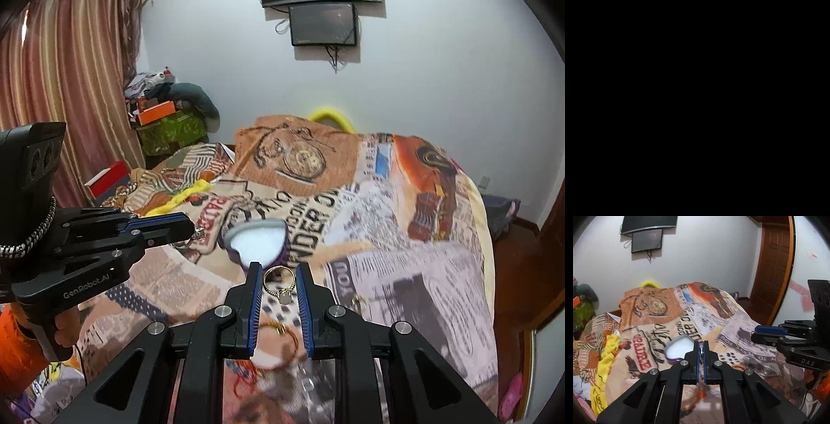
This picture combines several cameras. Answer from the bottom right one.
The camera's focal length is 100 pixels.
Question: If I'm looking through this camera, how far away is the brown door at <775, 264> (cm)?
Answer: Its depth is about 123.2 centimetres.

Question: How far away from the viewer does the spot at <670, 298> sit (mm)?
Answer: Estimated at 659 millimetres.

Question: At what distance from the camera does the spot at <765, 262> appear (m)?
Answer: Roughly 1.429 metres from the viewpoint.

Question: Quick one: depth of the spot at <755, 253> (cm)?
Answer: Depth: 153.5 centimetres.

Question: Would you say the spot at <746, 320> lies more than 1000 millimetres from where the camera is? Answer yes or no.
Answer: No.

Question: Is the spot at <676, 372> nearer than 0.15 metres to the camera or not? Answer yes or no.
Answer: Yes.

